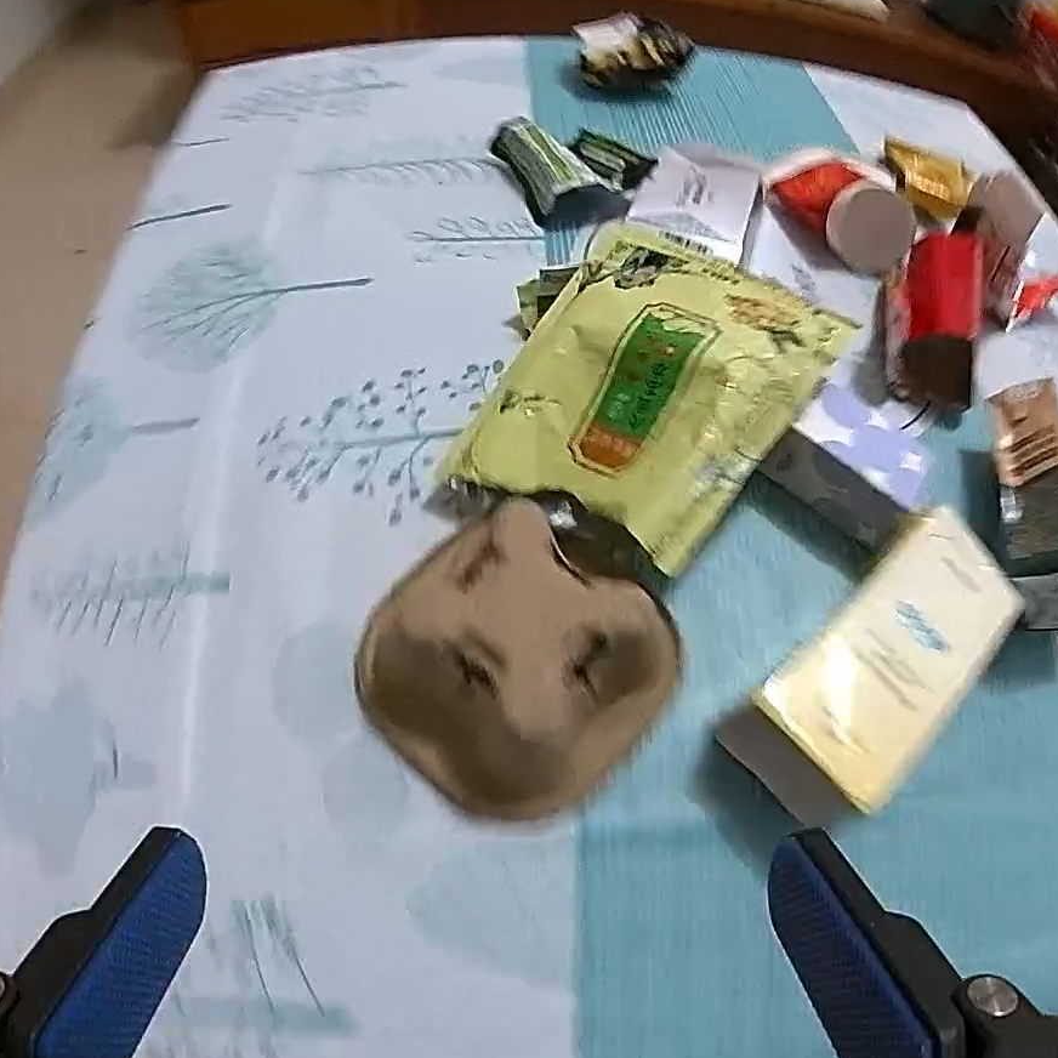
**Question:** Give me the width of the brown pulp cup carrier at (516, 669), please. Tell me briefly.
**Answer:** The brown pulp cup carrier at (516, 669) measures 3.9 inches across.

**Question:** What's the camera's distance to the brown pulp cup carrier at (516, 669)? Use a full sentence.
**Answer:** From the lens, the brown pulp cup carrier at (516, 669) is about 8.7 inches away.

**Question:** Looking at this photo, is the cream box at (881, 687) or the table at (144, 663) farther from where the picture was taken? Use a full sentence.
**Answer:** Of the cream box at (881, 687) and the table at (144, 663), the more distant from the viewpoint is the table.

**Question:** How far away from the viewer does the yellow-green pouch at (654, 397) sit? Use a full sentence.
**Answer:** From the lens, the yellow-green pouch at (654, 397) is about 10.1 inches away.

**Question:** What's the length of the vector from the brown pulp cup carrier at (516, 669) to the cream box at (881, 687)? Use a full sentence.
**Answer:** The direct distance between the brown pulp cup carrier at (516, 669) and the cream box at (881, 687) works out to 4.7 inches.

